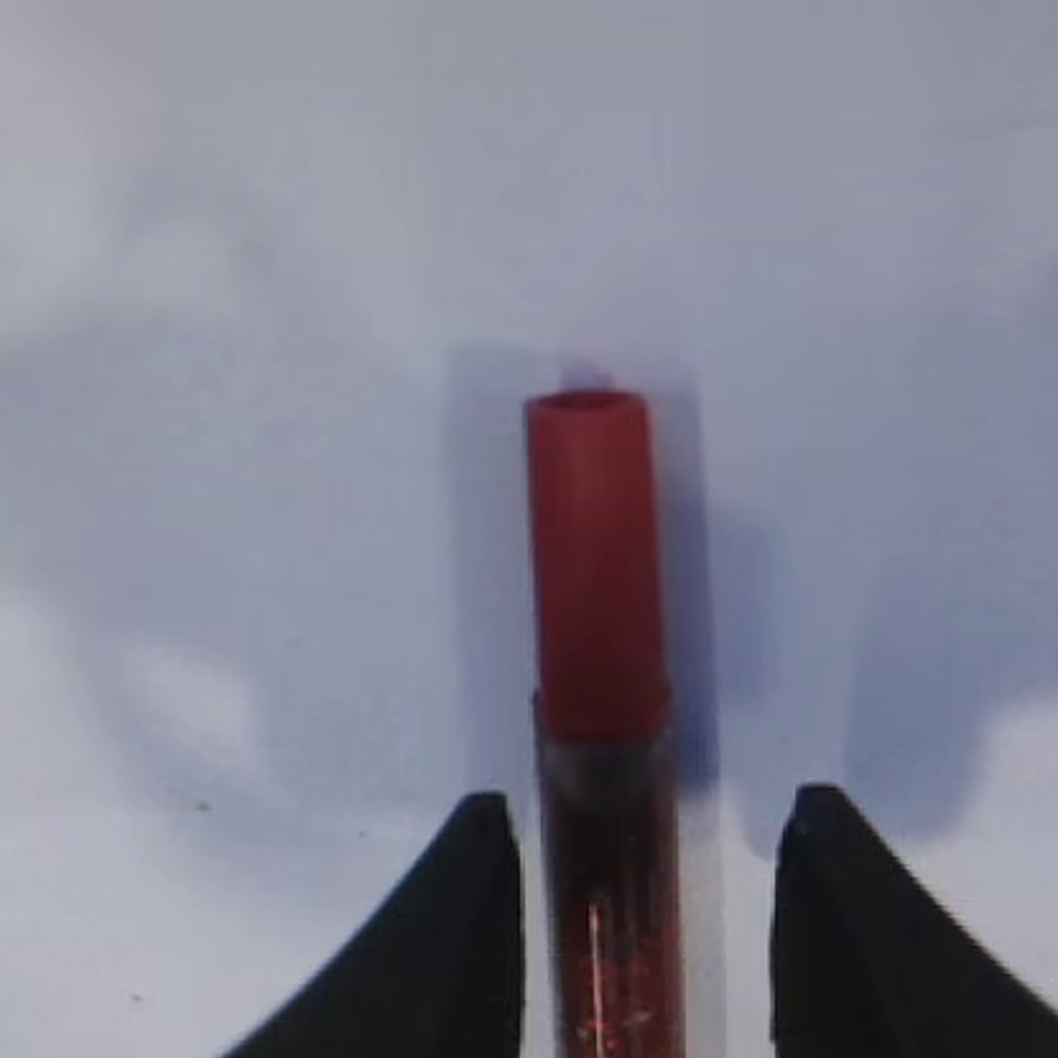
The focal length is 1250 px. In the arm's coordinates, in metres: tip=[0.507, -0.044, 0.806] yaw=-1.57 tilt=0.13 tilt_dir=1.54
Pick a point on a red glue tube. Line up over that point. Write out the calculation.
Red glue tube: pixel (600, 766)
Where the gripper would land: (638, 826)
Error right in the picture ≈ -0.004 m
Error up in the picture ≈ 0.007 m
Picture right, in the arm's axes = (cos(yaw), sin(yaw)) = (cos(-1.57), sin(-1.57)) = (0.001, -1.000)
Picture up, in the arm's axes = (-sin(yaw), cos(yaw)) = (1.000, 0.001)
Move = error right * picture right + error up * picture up = -0.004 * (0.001, -1.000) + 0.007 * (1.000, 0.001) = (0.007, 0.004) m
New position = tip + move = (0.507, -0.044) + (0.007, 0.004) = (0.514, -0.040) m
Distance to move = sqrt(0.007^2 + 0.004^2) = 0.008 m
Lined up to begin with (within 0.02 m)? 0.008 < 0.02, so yes
